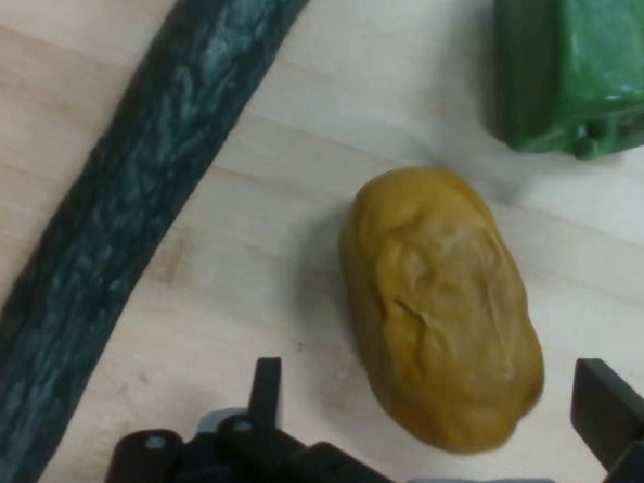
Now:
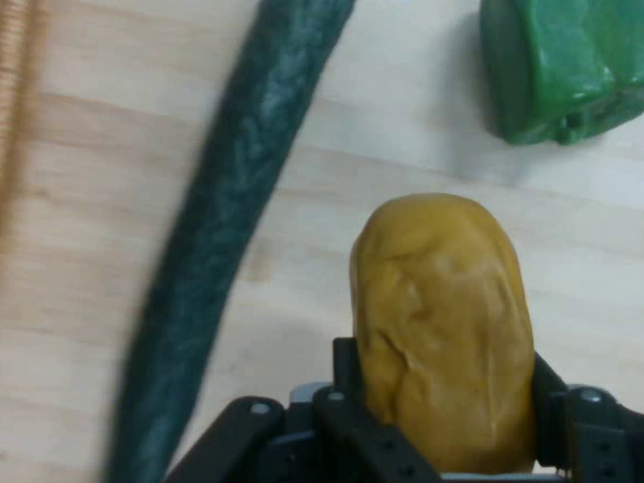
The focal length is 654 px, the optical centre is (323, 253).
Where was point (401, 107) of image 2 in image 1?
[384, 85]
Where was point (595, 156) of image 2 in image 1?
[611, 179]
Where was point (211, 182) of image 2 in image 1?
[122, 146]
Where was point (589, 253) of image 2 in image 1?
[588, 296]
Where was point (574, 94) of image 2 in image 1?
[606, 95]
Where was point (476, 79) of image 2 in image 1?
[481, 63]
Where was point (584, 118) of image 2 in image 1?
[611, 129]
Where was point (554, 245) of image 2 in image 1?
[548, 281]
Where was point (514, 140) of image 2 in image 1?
[519, 145]
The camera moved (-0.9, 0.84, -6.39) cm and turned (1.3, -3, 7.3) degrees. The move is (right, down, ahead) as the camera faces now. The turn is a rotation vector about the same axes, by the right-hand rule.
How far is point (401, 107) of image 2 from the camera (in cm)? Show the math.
In image 1: (384, 85)
Lens distortion: small
With the camera's turn undone = (384, 85) rotated by (-1.3, 3, -7.3) degrees = (397, 91)
Disparity in y = 91 - 107 = -16 px
Pixels from centre = 91 - 253 = -162 px
Depth = (focal length × move down - pixels from centre × move ahead) / disparity = (654 × 0.84 - (-162) × (-6.39)) / (-16) = (549.36 - 1035.18) / (-16) = -485.82 / (-16) = 30.4 cm
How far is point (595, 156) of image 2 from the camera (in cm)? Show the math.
In image 1: (611, 179)
Lens distortion: small
With the camera's turn undone = (611, 179) rotated by (-1.3, 3, -7.3) degrees = (641, 153)
Disparity in x = 641 - 595 = 46 px
Pixels from centre = 641 - 323 = 318 px
Depth = (focal length × move right - pixels from centre × move ahead) / disparity = (654 × (-0.9) - 318 × (-6.39)) / 46 = (-588.6 - (-2032.02)) / 46 = 1443.42 / 46 = 31.4 cm
